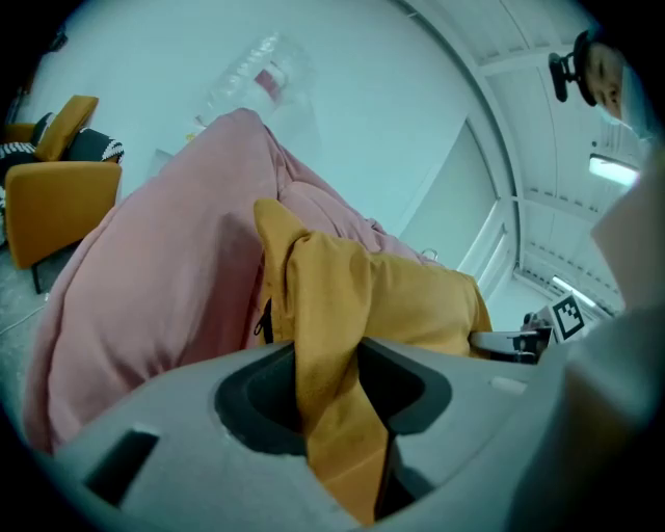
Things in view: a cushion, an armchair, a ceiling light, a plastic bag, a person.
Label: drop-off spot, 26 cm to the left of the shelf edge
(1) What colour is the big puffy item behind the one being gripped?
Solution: Dusty pink
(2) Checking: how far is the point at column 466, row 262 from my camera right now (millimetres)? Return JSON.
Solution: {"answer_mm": 1869}
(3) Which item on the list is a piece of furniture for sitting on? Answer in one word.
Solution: Armchair
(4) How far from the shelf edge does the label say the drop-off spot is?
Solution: The label says the drop-off spot is 26 cm to the left of the shelf edge.
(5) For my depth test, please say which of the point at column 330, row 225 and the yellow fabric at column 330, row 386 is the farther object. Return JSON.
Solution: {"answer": "point at column 330, row 225"}
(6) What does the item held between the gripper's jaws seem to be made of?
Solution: Soft fabric
